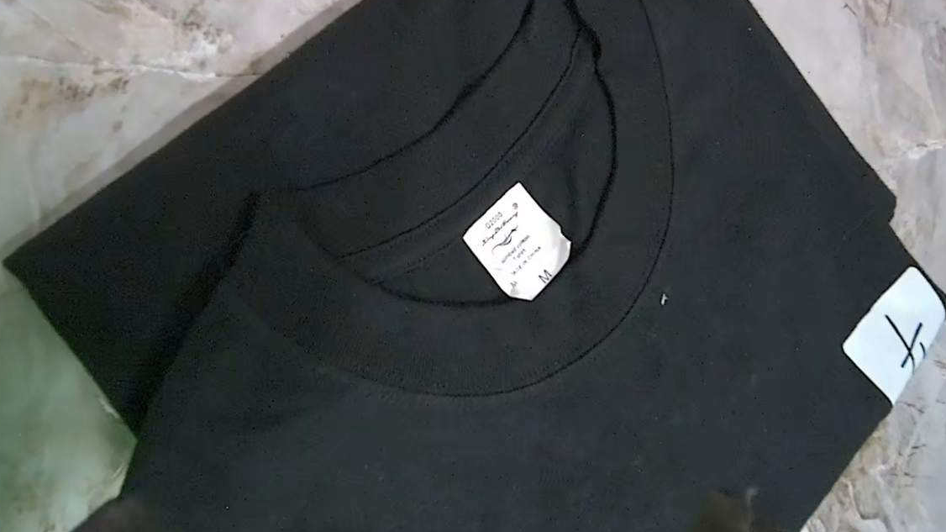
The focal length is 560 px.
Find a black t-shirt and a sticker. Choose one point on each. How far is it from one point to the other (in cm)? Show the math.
Black t-shirt: pixel (428, 462), depth ≈ 17.5 cm
Sticker: pixel (517, 241), depth ≈ 19.5 cm
Offset across the image ≈ 7.0 cm
Depth offset = 19.5 − 17.5 = 2.0 cm
Straight-line distance = √(offset across the image² + depth offset²) = √(7.0² + 2.0²) = 7.3 cm
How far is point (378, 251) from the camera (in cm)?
18.1
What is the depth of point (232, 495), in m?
0.157
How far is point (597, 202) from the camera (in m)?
0.204
